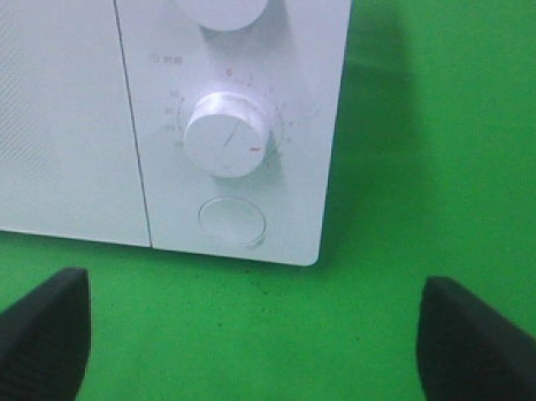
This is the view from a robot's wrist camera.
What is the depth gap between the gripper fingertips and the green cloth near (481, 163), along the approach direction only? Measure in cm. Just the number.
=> 28.2
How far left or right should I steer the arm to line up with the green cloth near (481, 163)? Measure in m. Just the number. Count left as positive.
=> -0.164
